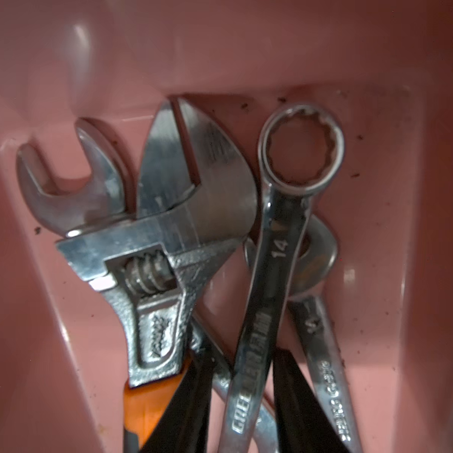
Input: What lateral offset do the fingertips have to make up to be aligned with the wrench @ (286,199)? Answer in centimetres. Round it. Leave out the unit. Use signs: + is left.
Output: -1
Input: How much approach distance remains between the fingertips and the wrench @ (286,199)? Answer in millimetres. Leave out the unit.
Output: 8
